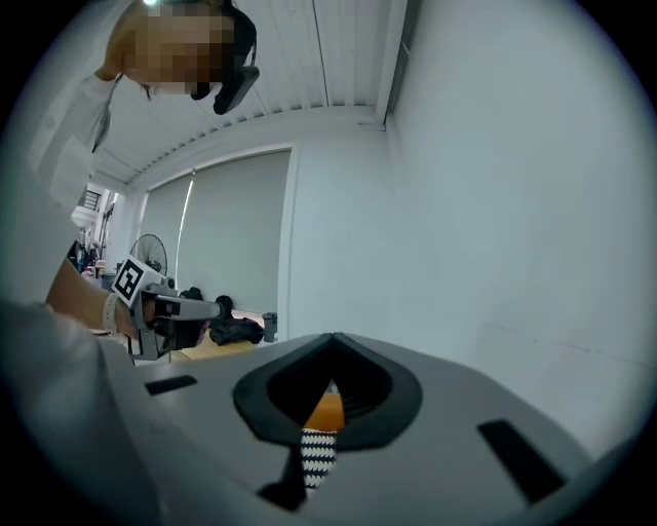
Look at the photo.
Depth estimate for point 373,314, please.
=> Depth: 120.3 centimetres.
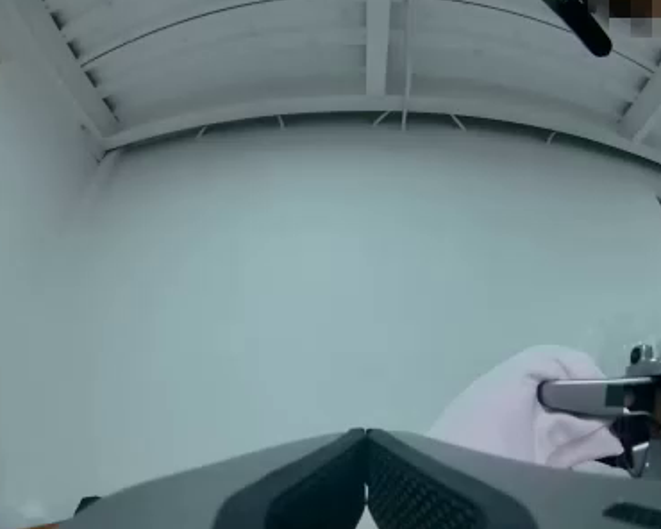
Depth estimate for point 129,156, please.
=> Depth: 174.8 centimetres.
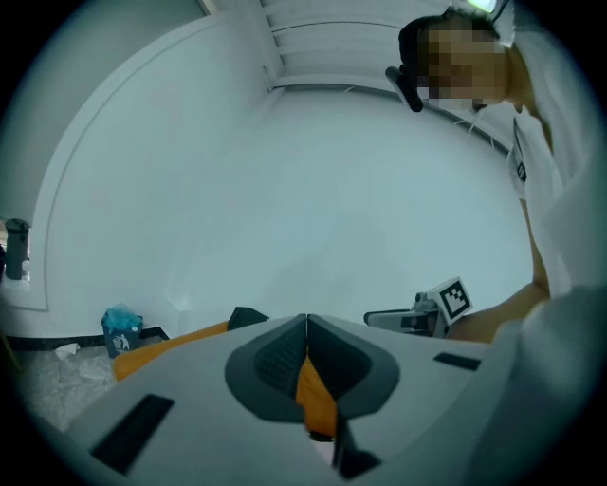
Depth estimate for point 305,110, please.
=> Depth: 105.0 centimetres.
